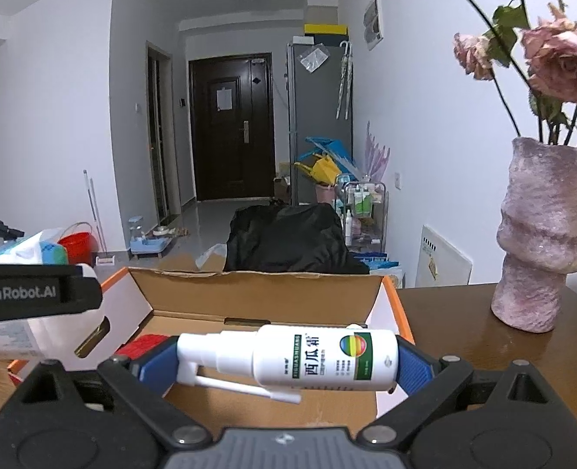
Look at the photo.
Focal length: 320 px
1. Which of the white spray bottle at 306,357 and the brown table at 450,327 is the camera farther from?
the brown table
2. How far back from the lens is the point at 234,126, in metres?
4.258 metres
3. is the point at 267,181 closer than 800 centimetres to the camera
yes
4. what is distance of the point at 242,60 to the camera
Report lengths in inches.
156.0 inches
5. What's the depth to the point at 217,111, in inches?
164.2 inches
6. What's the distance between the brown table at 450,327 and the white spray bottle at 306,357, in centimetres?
31.4 centimetres
